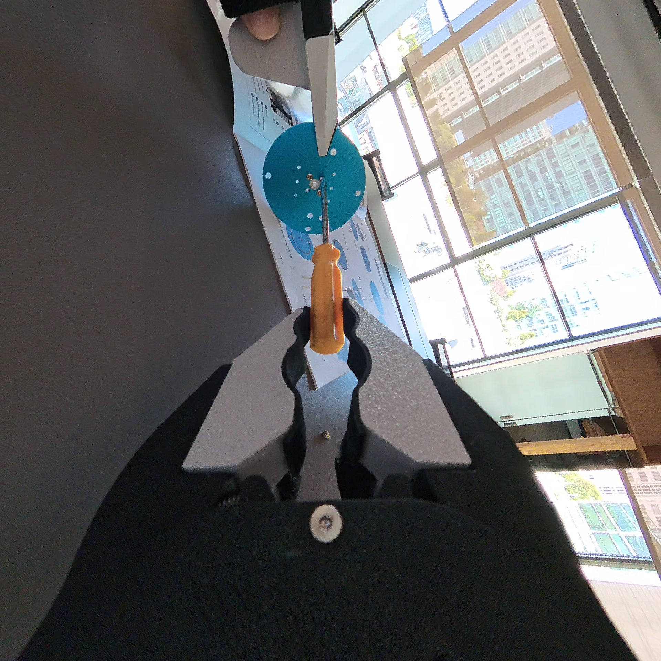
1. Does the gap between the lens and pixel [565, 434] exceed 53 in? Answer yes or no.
Yes
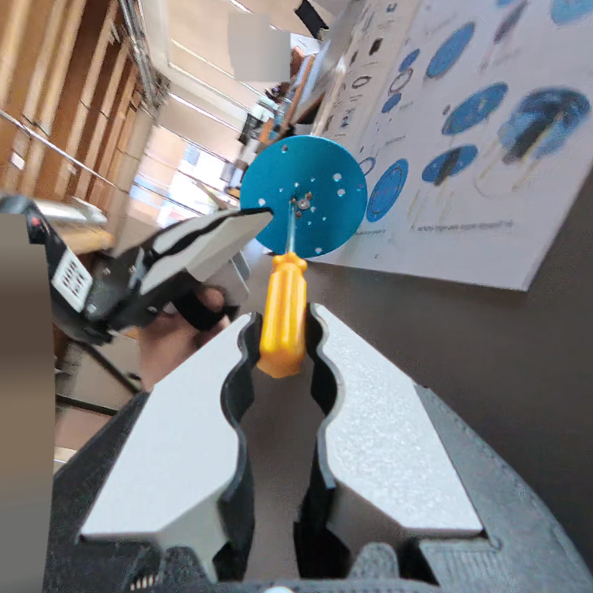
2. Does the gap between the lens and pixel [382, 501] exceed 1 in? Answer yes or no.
Yes
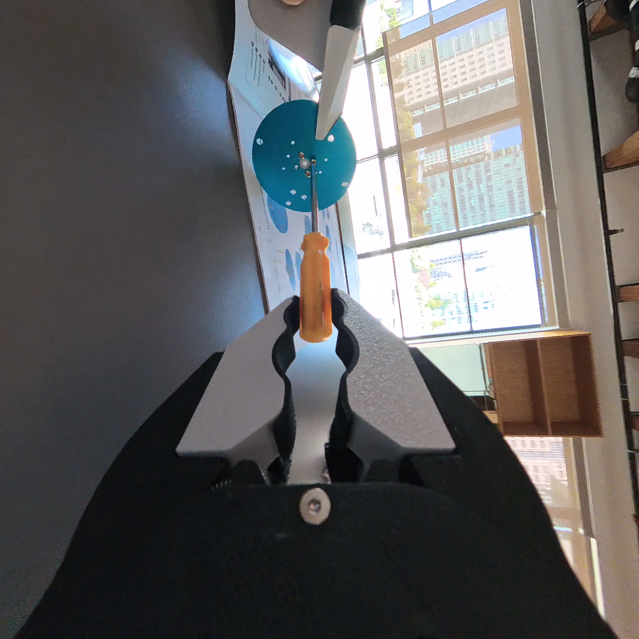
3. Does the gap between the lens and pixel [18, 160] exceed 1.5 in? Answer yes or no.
Yes
